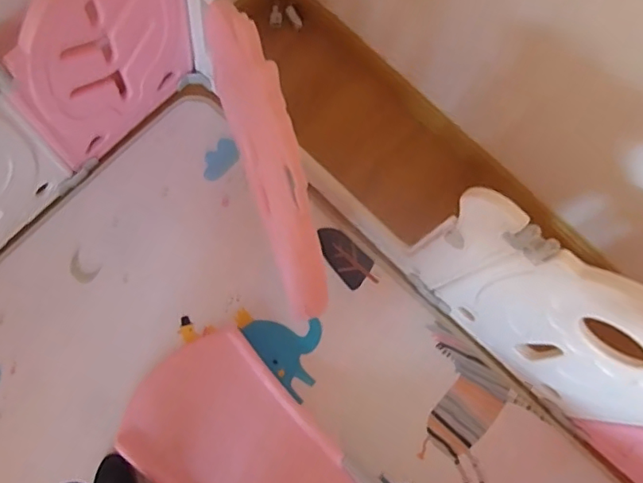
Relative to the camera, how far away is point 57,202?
1.273 meters

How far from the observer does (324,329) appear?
1.310 m

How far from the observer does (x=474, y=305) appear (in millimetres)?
1216

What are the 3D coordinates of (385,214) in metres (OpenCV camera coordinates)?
(0.155, -0.067, 1.462)

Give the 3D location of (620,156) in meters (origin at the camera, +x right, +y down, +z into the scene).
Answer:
(0.578, -0.166, 1.194)

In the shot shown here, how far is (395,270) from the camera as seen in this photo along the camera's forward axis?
1.355 metres

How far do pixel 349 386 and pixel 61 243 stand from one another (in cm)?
74.3

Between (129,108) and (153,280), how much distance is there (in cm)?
40.0

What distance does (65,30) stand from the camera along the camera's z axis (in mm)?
876

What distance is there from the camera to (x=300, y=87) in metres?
1.443

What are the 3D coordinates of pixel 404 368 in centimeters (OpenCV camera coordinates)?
(18.4, 29.0, 131.8)

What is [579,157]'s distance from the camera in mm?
1251

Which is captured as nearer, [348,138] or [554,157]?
[554,157]

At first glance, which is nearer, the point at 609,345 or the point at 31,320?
the point at 609,345

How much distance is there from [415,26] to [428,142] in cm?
26.3

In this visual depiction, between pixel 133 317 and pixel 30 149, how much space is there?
0.434 m

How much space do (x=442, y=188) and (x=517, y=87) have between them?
0.905ft

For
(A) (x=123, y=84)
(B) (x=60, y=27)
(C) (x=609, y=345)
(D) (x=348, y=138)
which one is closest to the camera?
(B) (x=60, y=27)

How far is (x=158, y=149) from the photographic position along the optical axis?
1.338 meters

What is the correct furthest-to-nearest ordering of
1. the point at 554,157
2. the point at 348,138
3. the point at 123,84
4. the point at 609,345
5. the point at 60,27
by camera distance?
the point at 348,138 > the point at 554,157 > the point at 123,84 > the point at 609,345 > the point at 60,27

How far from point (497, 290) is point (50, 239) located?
0.970m

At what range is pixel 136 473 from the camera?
46.38 inches

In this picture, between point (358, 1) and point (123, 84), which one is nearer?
point (123, 84)
